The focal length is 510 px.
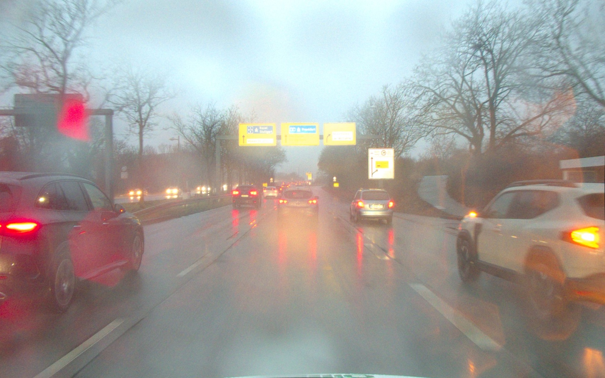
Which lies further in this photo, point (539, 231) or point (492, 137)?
point (492, 137)

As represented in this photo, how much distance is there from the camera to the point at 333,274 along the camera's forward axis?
155 feet

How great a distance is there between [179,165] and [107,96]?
22425 millimetres

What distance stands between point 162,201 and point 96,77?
25.0 meters

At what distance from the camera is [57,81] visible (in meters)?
19.3

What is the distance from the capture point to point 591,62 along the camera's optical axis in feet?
62.3

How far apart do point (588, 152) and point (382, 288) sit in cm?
2595

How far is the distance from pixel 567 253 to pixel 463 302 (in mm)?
2052

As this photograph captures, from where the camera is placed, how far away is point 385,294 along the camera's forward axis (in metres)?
46.9

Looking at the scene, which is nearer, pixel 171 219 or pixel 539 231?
pixel 539 231

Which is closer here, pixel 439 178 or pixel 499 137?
pixel 499 137

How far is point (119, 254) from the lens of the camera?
26.0 ft

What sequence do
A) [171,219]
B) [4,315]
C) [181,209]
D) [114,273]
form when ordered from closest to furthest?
[4,315], [114,273], [171,219], [181,209]

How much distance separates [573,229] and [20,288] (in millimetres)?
5685

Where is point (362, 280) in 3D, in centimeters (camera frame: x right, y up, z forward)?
(507, -835, 4710)

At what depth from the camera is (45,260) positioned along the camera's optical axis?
5.57 metres

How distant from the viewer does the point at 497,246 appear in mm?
7381

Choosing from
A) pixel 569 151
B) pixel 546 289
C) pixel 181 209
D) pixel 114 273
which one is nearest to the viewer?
pixel 546 289

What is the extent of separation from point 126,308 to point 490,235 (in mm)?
5311

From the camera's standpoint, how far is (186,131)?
46.4 metres

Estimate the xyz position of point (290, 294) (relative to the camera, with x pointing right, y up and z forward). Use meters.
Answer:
(-1.54, -9.54, 46.79)

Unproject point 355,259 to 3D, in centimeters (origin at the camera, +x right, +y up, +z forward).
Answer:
(450, -656, 4740)

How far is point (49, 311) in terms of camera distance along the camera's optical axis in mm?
5594
